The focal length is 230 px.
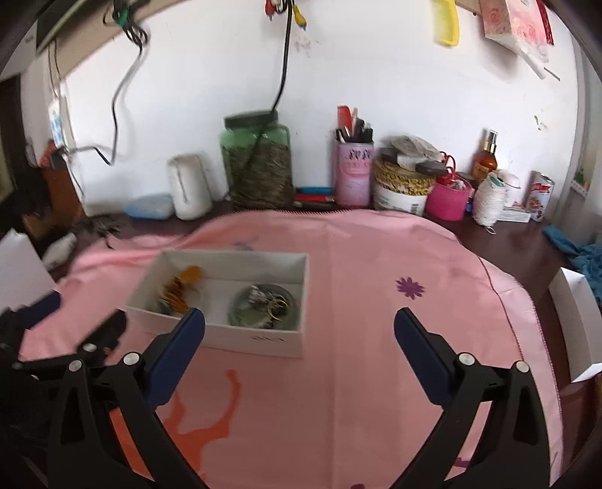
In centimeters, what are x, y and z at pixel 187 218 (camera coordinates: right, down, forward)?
(-21.2, -5.2, 40.0)

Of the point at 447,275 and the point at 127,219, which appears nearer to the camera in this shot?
the point at 447,275

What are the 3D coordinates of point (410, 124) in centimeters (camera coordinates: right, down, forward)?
(20.1, -22.0, 34.1)

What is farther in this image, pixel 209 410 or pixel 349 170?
pixel 349 170

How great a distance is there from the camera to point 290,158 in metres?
0.34

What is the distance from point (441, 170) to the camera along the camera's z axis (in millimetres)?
290

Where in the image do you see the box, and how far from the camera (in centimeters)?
(225, 331), 17.5 centimeters

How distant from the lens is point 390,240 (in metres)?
0.32

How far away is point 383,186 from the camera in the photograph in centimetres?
34.0

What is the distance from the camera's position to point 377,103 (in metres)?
0.33

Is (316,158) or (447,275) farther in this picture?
(316,158)

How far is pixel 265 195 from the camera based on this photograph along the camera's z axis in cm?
35.4

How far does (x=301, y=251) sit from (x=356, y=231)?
8.9cm

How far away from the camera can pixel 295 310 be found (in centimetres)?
22.7

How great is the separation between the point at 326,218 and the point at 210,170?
250 millimetres

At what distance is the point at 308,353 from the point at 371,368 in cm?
5.9

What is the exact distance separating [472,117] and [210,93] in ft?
1.64

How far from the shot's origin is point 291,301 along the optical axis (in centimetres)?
23.3
